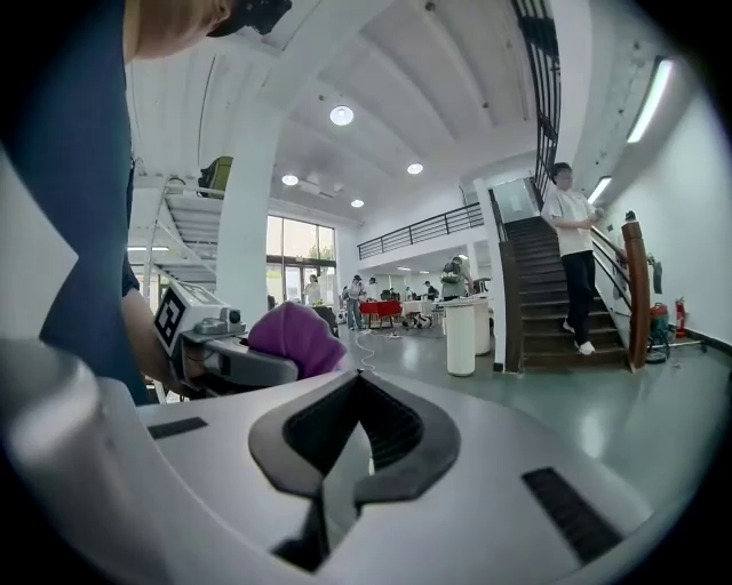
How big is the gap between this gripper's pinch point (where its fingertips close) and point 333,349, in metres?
0.08

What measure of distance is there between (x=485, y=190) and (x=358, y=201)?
616.7 cm

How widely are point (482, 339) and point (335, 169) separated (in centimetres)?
632.2

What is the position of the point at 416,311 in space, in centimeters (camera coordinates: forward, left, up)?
(432.5, -134.8, -57.8)

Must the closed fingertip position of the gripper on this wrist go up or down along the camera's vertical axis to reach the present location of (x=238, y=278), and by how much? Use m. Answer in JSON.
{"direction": "up", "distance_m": 0.108}

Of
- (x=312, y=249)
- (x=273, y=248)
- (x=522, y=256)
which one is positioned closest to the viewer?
(x=522, y=256)

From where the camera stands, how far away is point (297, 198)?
6.10m

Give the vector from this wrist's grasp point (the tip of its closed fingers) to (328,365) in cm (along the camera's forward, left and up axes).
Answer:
(6.7, 3.1, -2.8)

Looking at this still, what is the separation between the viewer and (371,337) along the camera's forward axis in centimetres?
373.0

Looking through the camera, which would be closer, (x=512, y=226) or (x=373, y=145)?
(x=512, y=226)

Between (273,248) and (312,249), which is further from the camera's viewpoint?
(312,249)

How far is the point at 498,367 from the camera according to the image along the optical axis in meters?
1.43

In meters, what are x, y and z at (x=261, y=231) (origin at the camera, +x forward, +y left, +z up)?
(0.848, 0.568, 0.318)

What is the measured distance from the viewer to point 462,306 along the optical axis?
5.071ft

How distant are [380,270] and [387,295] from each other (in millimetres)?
1339

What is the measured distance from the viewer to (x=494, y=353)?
188.2cm

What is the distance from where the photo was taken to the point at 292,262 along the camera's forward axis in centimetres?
655.4

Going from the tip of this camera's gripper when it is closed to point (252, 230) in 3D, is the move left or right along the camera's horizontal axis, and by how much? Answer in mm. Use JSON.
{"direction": "left", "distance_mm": 605}

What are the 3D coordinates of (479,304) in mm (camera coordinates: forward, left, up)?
(1905, -1424, -193)

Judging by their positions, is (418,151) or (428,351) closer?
(428,351)

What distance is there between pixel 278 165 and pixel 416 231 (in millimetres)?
5433

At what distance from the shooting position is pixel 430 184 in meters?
5.95

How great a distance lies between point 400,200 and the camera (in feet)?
22.41

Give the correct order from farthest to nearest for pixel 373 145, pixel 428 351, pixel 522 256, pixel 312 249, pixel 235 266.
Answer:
pixel 312 249 > pixel 373 145 > pixel 428 351 > pixel 522 256 > pixel 235 266

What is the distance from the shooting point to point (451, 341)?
5.276ft

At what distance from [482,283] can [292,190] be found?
6.80 metres

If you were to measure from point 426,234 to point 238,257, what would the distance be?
6.15 m
